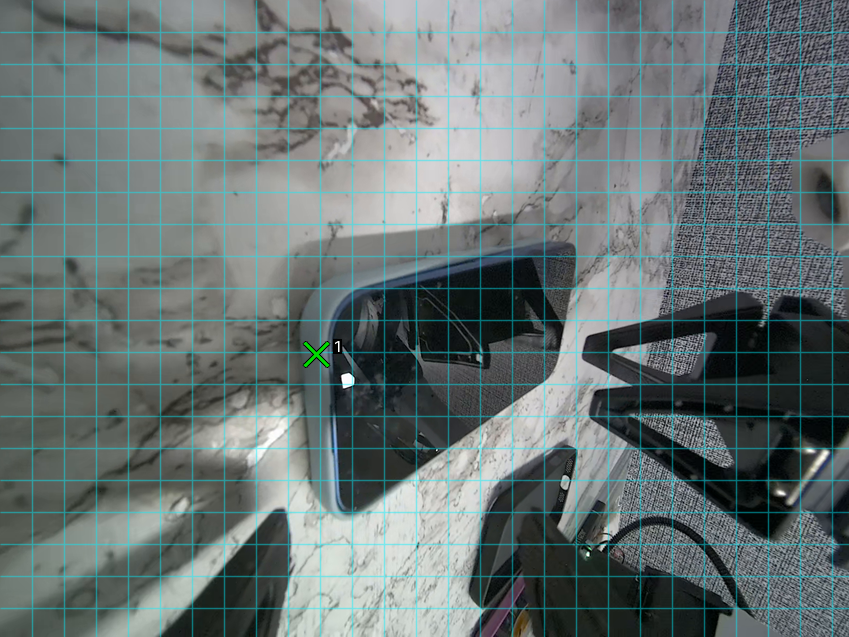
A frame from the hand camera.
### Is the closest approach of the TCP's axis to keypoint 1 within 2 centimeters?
nope

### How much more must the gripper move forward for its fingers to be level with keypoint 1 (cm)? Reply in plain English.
About 1.8 centimeters along the axis.

